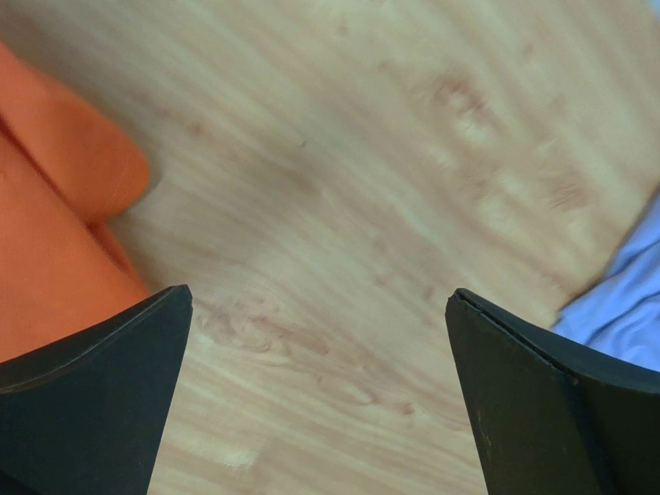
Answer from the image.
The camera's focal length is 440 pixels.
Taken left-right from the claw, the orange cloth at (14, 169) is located 0.110 m to the left.
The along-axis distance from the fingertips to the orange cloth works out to 0.040 m.
